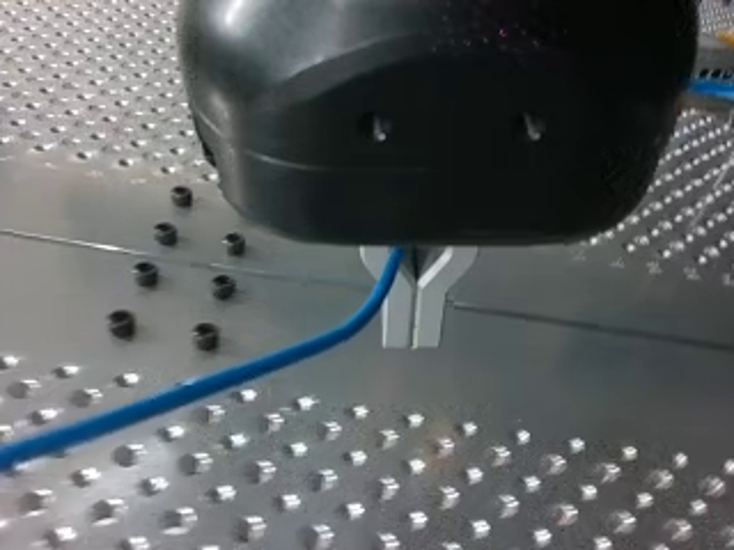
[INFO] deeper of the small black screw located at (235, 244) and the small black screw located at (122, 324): The small black screw located at (235, 244).
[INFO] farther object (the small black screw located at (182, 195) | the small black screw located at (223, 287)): The small black screw located at (182, 195).
